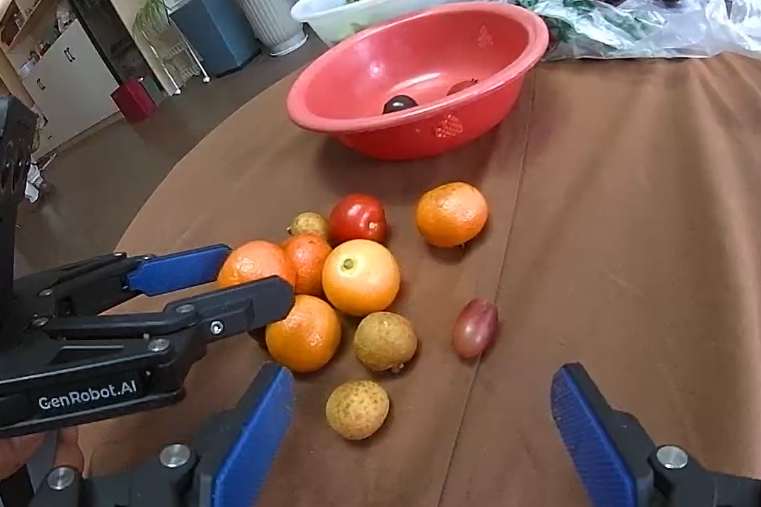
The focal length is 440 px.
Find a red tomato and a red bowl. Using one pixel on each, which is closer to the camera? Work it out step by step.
Red tomato: pixel (357, 217), depth ≈ 23.6 cm
Red bowl: pixel (420, 54), depth ≈ 36.0 cm
Comparison: 23.6 < 36.0
Closer to the camera: red tomato
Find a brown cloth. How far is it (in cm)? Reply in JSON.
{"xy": [703, 233], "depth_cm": 18.3}
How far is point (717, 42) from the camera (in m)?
0.208
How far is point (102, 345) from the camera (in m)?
0.107
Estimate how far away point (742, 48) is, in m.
0.188
